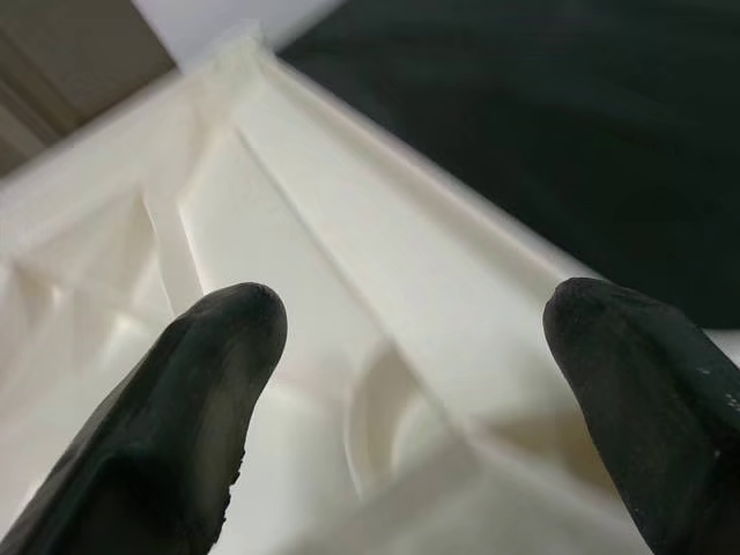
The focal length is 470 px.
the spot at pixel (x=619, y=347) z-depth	7 centimetres.
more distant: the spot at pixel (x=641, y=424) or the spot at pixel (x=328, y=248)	The spot at pixel (x=328, y=248).
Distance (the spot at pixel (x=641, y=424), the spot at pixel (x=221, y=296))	7 centimetres.
